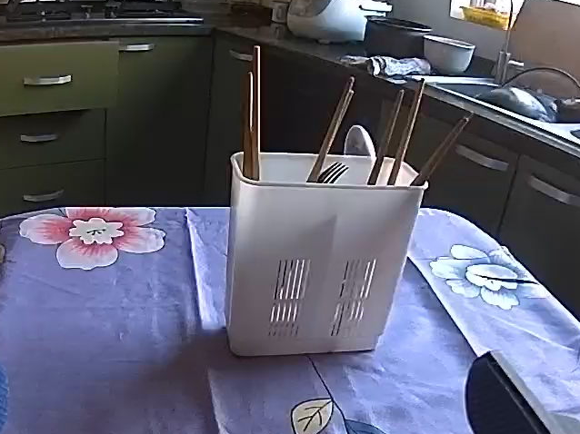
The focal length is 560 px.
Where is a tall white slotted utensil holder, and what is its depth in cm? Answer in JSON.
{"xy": [318, 254], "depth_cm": 41.1}
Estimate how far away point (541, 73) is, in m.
1.31
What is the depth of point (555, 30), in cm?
133.2
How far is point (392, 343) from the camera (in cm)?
47.7
